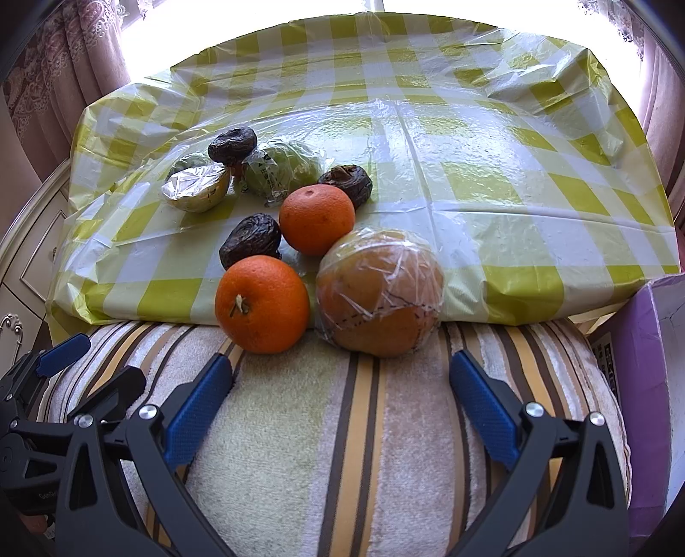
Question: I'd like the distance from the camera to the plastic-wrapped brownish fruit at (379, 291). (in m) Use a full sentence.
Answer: The camera is separated from the plastic-wrapped brownish fruit at (379, 291) by 0.101 m.

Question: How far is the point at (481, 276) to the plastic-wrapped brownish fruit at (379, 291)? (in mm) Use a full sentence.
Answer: The point at (481, 276) and the plastic-wrapped brownish fruit at (379, 291) sit about 66 mm from each other.

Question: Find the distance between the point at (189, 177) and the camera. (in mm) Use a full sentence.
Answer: The depth of the point at (189, 177) is 183 mm.

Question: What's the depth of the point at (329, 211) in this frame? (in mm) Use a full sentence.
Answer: Along the camera's viewing axis, the point at (329, 211) is 127 mm out.

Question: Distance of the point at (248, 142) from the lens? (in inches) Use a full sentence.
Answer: The point at (248, 142) sits 6.9 in from the camera.

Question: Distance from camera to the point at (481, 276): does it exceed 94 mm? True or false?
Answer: True

